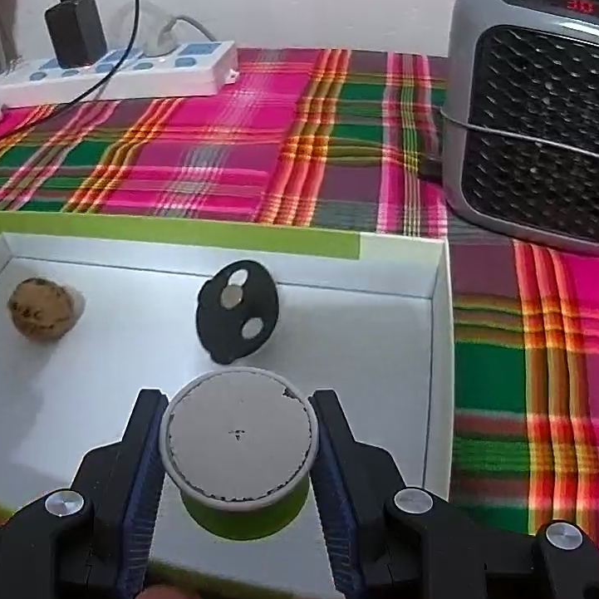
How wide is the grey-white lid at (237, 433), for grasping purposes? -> About 1.3in.
